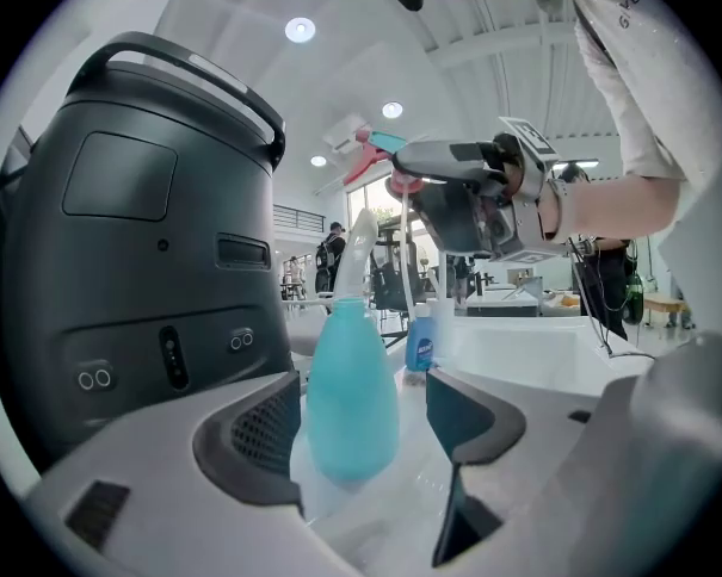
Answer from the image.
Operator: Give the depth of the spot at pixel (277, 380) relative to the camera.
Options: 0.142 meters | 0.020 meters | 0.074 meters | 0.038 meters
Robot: 0.074 meters
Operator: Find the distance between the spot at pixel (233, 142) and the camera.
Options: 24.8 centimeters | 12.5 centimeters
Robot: 24.8 centimeters
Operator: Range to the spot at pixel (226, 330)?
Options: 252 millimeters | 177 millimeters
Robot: 252 millimeters
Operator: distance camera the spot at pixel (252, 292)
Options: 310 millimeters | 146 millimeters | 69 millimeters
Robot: 310 millimeters
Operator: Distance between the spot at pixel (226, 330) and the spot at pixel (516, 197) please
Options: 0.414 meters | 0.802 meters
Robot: 0.414 meters
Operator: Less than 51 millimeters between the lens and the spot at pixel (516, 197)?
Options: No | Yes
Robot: No
